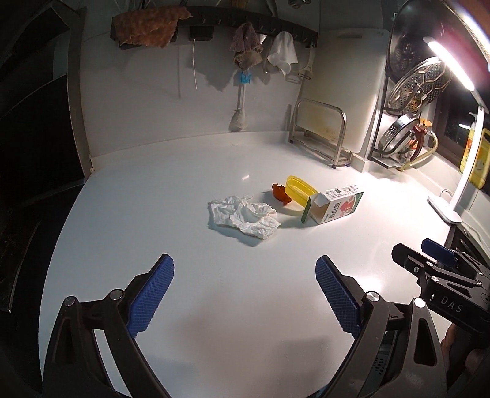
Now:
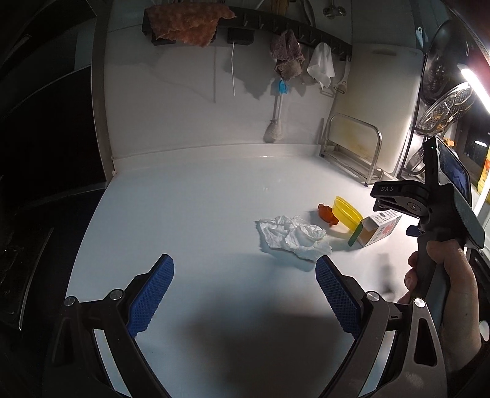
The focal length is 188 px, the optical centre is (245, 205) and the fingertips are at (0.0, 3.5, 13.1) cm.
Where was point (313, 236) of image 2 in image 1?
[258, 213]
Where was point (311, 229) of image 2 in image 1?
[258, 206]
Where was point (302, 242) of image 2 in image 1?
[248, 219]
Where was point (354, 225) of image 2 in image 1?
[305, 201]
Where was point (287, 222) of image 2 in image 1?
[236, 202]
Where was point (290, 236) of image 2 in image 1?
[236, 213]
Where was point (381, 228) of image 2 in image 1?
[335, 204]
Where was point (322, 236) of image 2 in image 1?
[267, 212]
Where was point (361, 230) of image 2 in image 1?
[311, 205]
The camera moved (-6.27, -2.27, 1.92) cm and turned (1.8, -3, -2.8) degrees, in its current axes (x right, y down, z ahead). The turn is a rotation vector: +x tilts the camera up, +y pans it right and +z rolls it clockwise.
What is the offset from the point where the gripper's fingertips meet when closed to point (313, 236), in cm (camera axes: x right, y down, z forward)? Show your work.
In image 1: (258, 213)
Lens distortion: too large to triangulate
Depth ≈ 25.4 cm
Right of the camera ≈ 9.8 cm
Down from the camera ≈ 4.5 cm
Offset = (right, down, depth) − fingertips = (9.8, 4.5, 25.4) − (0.0, 3.5, 13.1) = (9.8, 1.0, 12.3) cm
Between the fingers? no
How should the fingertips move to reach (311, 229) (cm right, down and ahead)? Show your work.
In image 1: (258, 206)
Lens distortion: too large to triangulate
Depth ≈ 26.4 cm
Right of the camera ≈ 9.9 cm
Down from the camera ≈ 3.6 cm
Offset = (right, down, depth) − fingertips = (9.9, 3.6, 26.4) − (0.0, 3.5, 13.1) = (9.9, 0.1, 13.3) cm
Between the fingers? no
